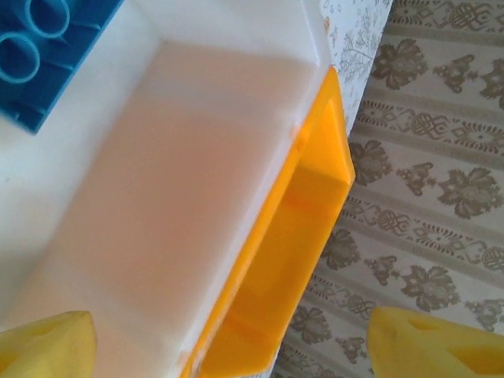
Along the gripper's pointing direction, the blue lego lies ahead of the fingertips by 3.3 cm.
With respect to the fingers, the blue lego is located on the left.
